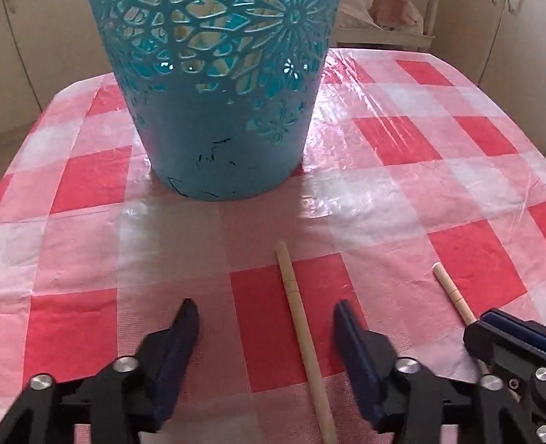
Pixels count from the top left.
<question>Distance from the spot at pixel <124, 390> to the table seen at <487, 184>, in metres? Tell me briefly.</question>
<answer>They're about 0.247 meters apart.</answer>
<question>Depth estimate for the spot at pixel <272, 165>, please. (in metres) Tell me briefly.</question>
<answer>It's roughly 0.159 meters from the lens.</answer>
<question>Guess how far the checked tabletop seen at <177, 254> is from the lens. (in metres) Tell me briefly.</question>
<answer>0.145 meters from the camera.</answer>
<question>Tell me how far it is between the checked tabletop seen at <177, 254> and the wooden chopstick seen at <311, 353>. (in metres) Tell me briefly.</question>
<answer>Roughly 0.079 meters in a straight line.</answer>
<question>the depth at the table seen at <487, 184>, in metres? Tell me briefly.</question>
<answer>0.186 meters or so.</answer>
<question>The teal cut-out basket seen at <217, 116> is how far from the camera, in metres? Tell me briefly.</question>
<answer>It's about 0.120 meters away.</answer>
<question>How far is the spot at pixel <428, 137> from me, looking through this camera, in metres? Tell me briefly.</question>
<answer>Roughly 0.215 meters from the viewpoint.</answer>
